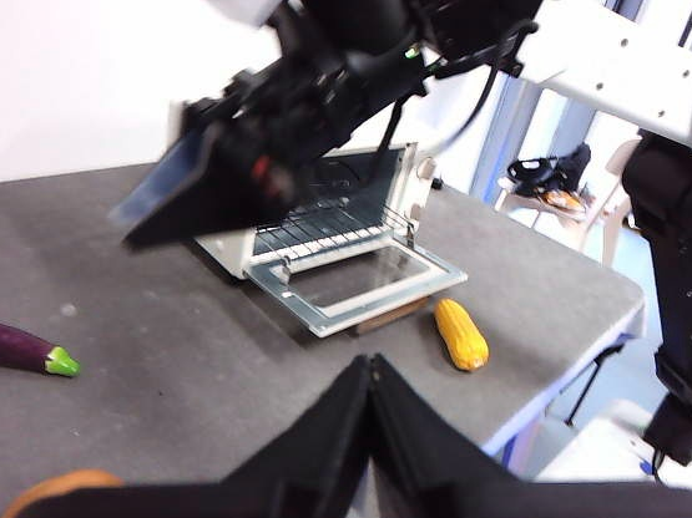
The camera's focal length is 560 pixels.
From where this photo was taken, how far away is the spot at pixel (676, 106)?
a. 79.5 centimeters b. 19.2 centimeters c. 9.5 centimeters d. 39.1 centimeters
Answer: d
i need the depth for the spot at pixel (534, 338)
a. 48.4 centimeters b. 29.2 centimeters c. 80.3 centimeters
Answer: c
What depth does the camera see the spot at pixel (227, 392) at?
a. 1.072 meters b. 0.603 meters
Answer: b
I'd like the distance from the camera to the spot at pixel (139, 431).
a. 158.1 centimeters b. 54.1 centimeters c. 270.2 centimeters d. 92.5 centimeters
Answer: b
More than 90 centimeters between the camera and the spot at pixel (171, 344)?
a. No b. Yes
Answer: a
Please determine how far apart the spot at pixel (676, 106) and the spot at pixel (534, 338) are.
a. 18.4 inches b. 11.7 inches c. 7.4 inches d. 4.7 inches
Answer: a
